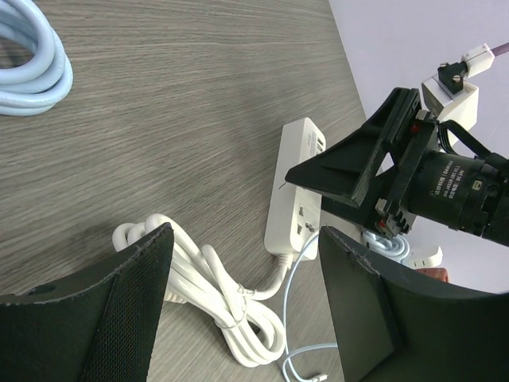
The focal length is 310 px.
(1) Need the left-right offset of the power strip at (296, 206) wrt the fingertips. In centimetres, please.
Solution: 4.4cm to the right, roughly.
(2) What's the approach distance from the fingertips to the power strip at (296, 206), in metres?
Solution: Looks like 0.101m.
